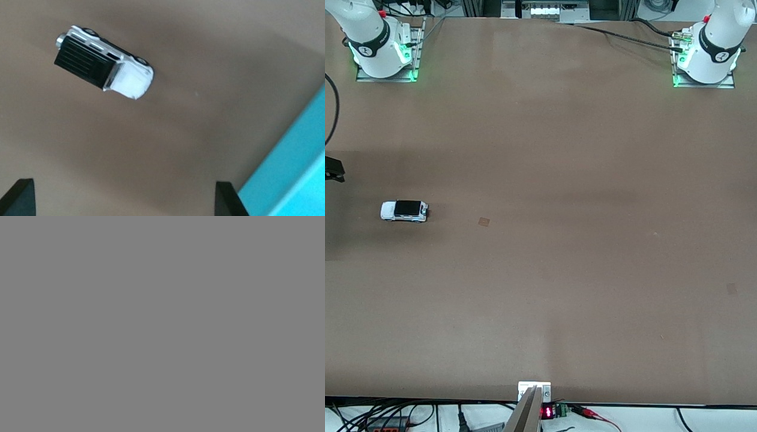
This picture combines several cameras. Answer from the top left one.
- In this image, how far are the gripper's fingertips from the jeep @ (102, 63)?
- 21.9 centimeters
